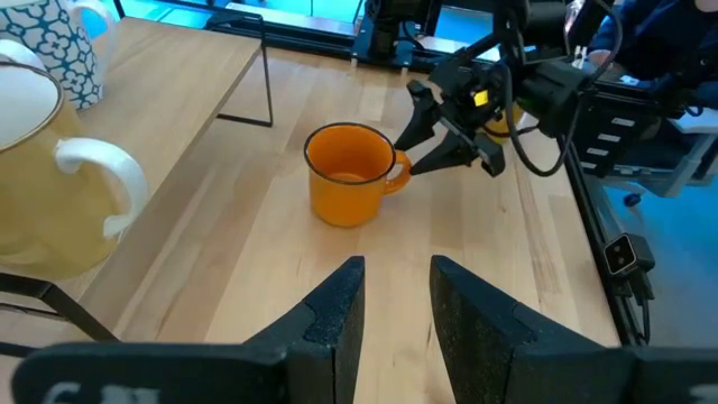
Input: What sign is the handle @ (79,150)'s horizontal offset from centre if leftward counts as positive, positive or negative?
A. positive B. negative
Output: A
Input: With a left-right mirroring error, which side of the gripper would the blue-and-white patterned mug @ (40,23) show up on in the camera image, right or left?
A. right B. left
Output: A
